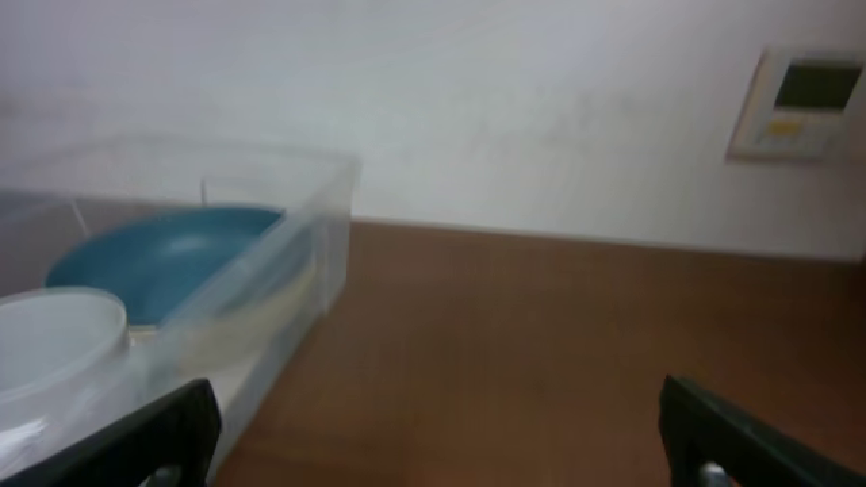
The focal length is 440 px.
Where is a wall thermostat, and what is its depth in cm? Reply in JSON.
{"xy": [807, 94], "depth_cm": 50.5}
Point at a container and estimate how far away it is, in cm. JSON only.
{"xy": [79, 191], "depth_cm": 41.0}
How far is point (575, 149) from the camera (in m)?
0.57
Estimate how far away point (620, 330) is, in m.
0.43
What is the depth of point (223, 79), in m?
0.57
